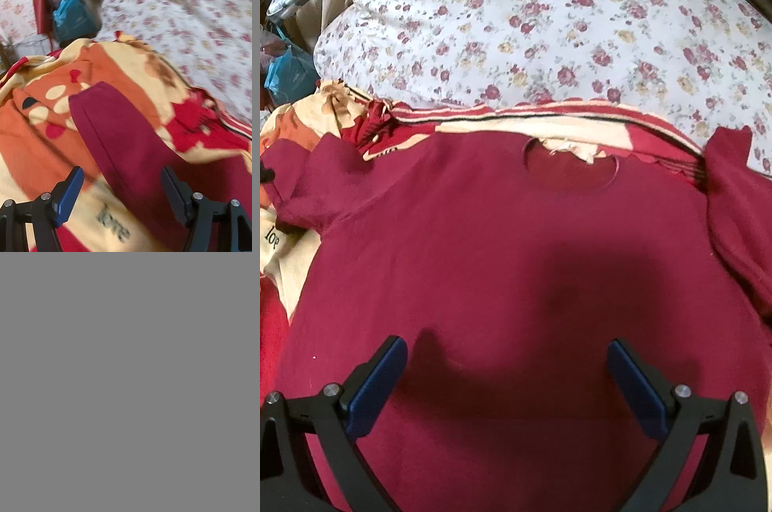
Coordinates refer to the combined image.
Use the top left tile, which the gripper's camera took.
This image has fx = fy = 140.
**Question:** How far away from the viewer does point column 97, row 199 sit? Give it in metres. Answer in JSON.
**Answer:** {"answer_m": 0.152}

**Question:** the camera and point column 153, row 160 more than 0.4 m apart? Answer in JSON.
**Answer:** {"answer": false}

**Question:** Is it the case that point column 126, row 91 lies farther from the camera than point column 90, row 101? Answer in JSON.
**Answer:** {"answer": true}

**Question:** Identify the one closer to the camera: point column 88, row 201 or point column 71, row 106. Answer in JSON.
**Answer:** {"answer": "point column 88, row 201"}

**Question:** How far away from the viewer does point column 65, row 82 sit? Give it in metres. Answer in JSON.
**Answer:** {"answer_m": 0.213}

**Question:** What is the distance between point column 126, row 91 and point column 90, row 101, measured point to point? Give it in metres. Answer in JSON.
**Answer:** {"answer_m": 0.071}

